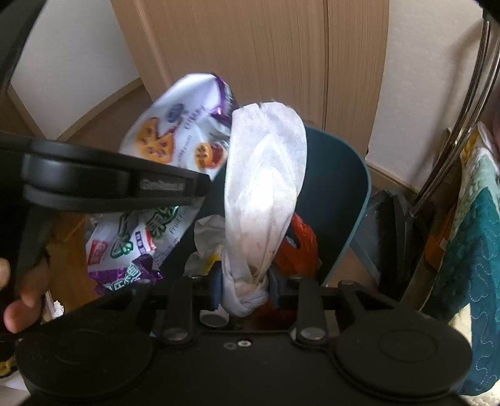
Thinking about the red plastic bag at x=300, y=246, would the twisted white tissue need to go farther away from the camera or closer to the camera to end up in the same spot?
farther
On the screen, to get to the red plastic bag at x=300, y=246, which vertical direction does the twisted white tissue need to take?
down
Quick one: the twisted white tissue wider than 0.02 m? (yes/no)
yes
